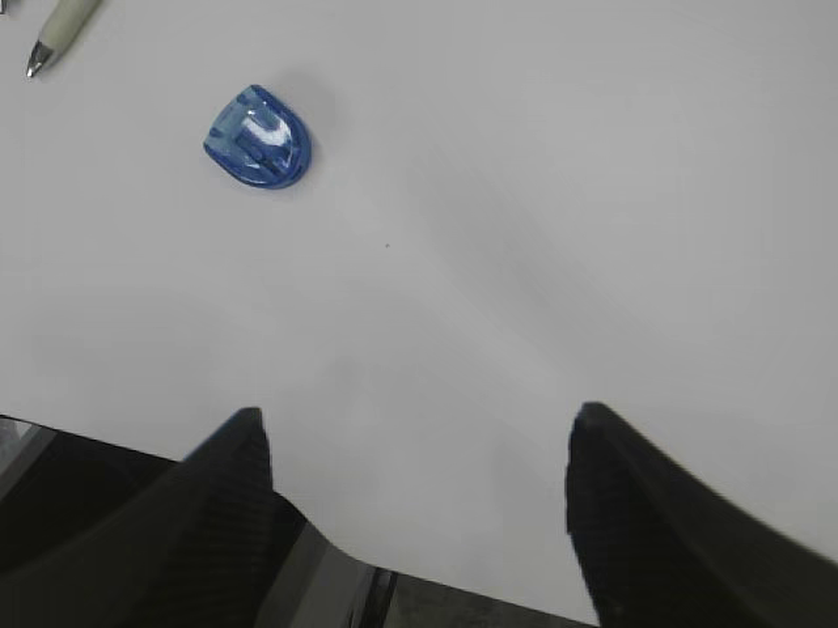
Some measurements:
Sideways distance, fingertips to the blue sharpener? (in metres) Answer in JSON. Count right as positive. -> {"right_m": -0.062}
How far does the TCP still need to travel forward to reach the level of the blue sharpener? (in metres) Answer in JSON. -> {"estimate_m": 0.171}
in gripper-cam coordinates, is the blue sharpener an up move or a down move? Answer in JSON. -> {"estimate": "up"}
